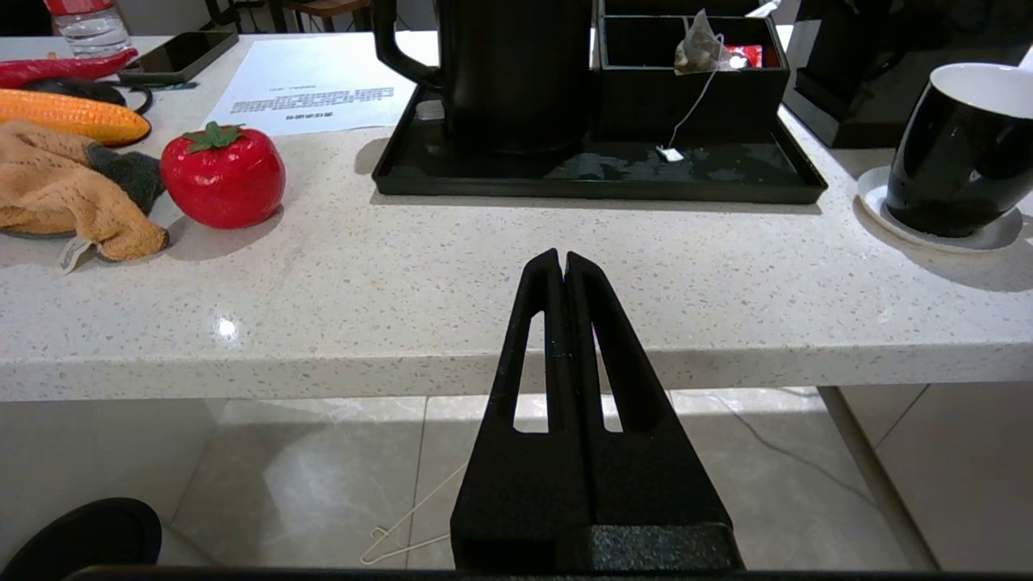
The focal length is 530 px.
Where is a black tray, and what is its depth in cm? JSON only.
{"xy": [597, 173], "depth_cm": 43.8}
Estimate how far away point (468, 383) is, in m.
0.30
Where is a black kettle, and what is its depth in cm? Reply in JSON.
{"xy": [516, 72], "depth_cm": 42.4}
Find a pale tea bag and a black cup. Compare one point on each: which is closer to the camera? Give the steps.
Pale tea bag: at (700, 44), depth: about 45.4 cm
Black cup: at (960, 148), depth: about 34.3 cm
Compare the depths: 34.3 < 45.4
Closer to the camera: black cup
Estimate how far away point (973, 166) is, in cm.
34.2
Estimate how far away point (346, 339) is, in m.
0.31
